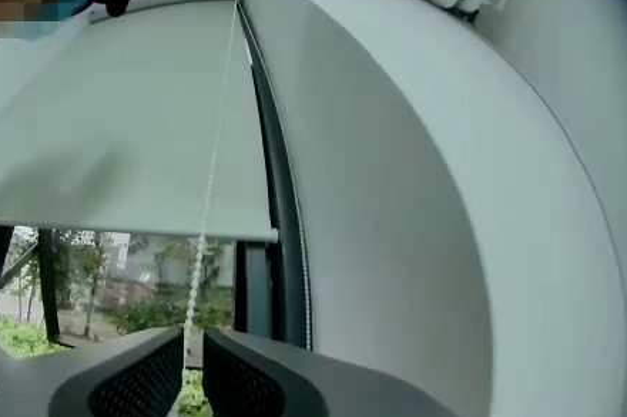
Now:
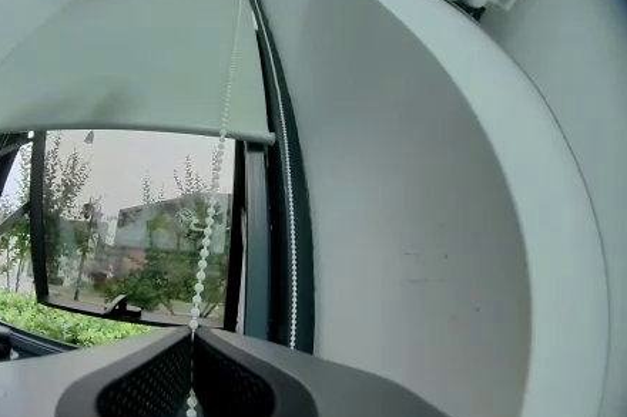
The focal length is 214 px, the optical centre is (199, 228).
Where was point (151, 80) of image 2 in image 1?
[150, 125]
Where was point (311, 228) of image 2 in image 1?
[306, 279]
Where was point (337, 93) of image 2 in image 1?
[330, 147]
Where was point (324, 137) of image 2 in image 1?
[318, 190]
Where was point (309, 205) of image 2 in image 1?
[305, 256]
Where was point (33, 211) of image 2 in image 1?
[43, 240]
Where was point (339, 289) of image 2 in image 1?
[329, 348]
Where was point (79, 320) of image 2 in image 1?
hidden
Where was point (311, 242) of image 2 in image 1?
[306, 294]
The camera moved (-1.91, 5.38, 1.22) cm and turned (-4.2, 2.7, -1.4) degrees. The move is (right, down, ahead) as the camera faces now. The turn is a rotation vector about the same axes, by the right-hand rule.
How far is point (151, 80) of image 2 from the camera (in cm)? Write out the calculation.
In image 1: (150, 125)
Lens distortion: too large to triangulate
Depth: about 37.9 cm
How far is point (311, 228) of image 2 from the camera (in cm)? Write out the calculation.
In image 1: (306, 279)
Lens distortion: too large to triangulate
Depth: about 27.1 cm
